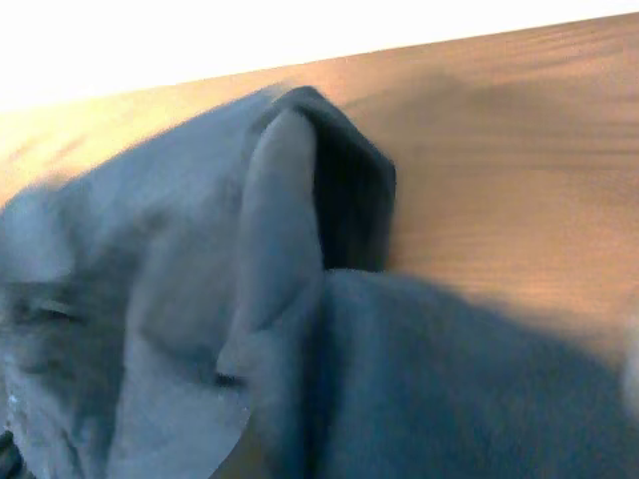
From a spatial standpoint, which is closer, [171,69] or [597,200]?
[597,200]

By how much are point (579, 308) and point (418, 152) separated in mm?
201

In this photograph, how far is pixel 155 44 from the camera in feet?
1.563

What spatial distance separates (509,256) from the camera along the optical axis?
1.300ft

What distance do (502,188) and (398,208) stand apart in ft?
0.319

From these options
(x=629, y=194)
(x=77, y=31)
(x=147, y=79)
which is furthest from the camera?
(x=147, y=79)

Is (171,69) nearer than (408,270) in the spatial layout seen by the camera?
No

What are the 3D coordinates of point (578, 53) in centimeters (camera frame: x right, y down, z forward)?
(25.3, -18.2, 43.0)

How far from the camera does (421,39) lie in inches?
18.33

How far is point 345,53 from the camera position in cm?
48.8

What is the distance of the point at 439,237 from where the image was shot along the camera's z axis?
1.361ft

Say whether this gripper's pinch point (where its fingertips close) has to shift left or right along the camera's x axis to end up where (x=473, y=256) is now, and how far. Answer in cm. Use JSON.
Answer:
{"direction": "right", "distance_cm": 14.6}

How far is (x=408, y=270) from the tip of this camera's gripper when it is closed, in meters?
0.330

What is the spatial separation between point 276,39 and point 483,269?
0.322 metres

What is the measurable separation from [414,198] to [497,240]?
0.085 metres

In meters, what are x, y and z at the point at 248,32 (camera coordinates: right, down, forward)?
(-0.076, -0.222, 0.456)

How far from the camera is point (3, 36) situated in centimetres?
46.4

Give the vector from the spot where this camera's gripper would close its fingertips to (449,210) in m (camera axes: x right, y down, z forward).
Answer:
(0.129, -0.062, 0.325)

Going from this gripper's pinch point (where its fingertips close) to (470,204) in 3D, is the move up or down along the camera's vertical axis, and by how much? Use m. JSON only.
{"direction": "up", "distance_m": 0.068}

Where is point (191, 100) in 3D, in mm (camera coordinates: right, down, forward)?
(-160, -173, 529)

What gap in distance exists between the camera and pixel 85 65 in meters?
0.510

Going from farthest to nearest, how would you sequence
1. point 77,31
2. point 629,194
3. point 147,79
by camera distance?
point 147,79 → point 77,31 → point 629,194

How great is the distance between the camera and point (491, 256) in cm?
40.0

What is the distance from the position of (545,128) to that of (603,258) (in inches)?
5.21

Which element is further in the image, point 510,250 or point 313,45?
point 313,45

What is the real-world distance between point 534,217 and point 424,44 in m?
0.221

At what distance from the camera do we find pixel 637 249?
0.374 meters
